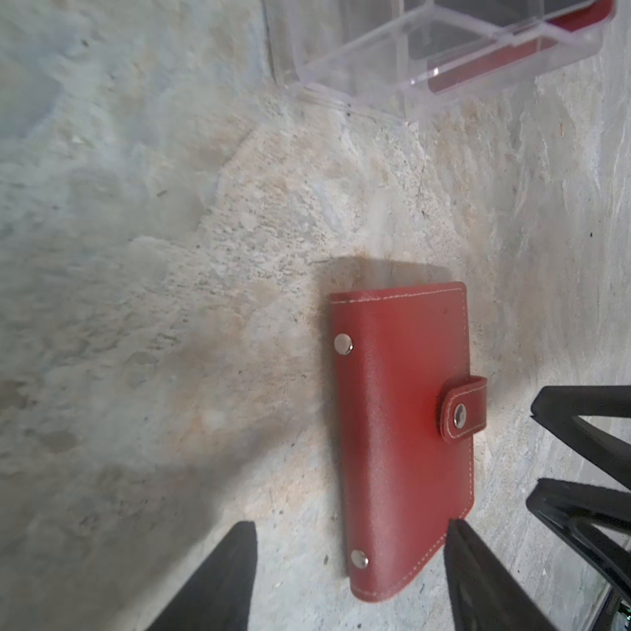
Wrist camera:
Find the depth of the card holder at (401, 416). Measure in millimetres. Roughly 128 mm.
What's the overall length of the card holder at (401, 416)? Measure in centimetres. Around 10.4 cm long.
